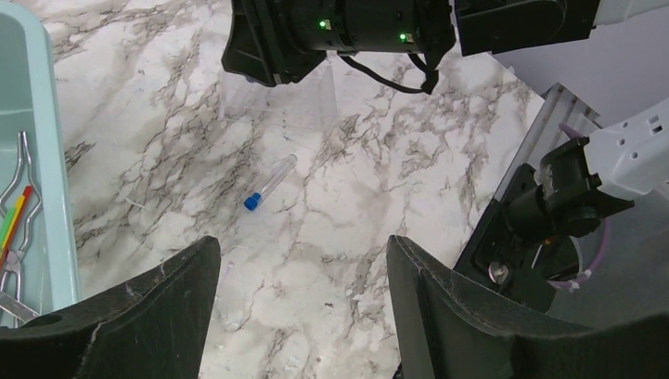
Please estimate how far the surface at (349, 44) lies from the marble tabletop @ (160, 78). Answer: roughly 0.269m
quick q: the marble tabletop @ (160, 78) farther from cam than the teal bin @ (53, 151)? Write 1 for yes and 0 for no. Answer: 1
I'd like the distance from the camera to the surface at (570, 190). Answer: roughly 0.413m
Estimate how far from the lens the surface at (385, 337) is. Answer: roughly 0.410m
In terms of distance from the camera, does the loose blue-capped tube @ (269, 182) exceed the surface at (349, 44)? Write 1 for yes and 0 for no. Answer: 1
